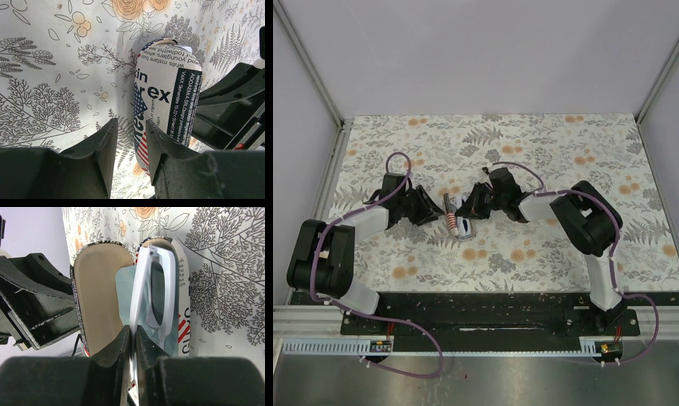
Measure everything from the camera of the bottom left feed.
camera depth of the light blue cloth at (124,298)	14 centimetres
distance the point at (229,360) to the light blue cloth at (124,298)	11 centimetres
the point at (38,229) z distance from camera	49 centimetres
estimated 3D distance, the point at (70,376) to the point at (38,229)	59 centimetres
